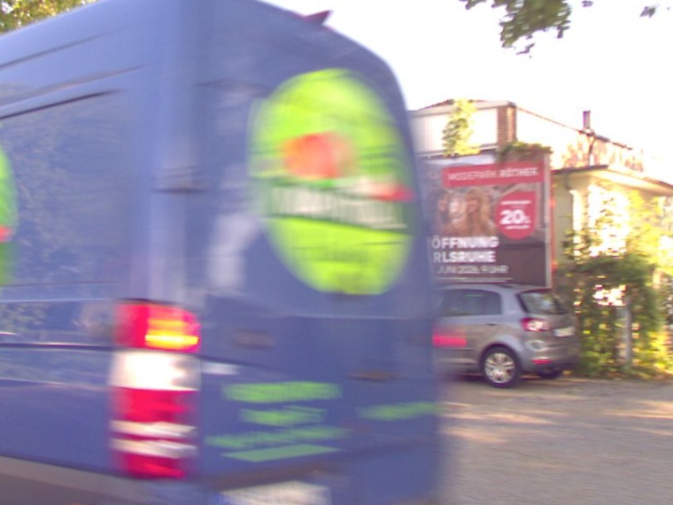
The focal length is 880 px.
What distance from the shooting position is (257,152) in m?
2.66

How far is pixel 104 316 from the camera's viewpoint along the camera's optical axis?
2.95m

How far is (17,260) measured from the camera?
11.0 feet

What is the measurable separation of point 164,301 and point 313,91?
801 millimetres

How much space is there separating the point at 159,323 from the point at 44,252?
2.45ft

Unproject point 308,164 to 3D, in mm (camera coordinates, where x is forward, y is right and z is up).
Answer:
(2506, -80, 243)

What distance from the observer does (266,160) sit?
263 centimetres

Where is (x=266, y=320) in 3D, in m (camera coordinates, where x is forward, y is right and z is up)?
(2.55, -0.20, -0.19)

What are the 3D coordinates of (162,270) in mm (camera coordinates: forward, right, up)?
(2781, -553, -55)

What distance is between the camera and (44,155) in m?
3.36

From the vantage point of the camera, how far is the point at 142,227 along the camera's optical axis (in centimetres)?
291

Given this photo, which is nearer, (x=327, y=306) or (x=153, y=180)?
(x=327, y=306)

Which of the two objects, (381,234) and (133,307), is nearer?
(381,234)

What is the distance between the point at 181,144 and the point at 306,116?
54 cm

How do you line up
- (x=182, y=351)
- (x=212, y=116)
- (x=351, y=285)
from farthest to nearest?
1. (x=212, y=116)
2. (x=182, y=351)
3. (x=351, y=285)

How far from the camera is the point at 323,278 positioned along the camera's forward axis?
239 centimetres

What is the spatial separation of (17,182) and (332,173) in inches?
62.7

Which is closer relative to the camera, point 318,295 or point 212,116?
point 318,295

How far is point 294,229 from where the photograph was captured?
8.06 feet

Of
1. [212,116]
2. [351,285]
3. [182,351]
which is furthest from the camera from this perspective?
[212,116]

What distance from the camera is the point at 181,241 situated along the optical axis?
2.77 m

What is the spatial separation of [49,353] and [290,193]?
1.17 m

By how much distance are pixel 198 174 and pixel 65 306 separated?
0.77m
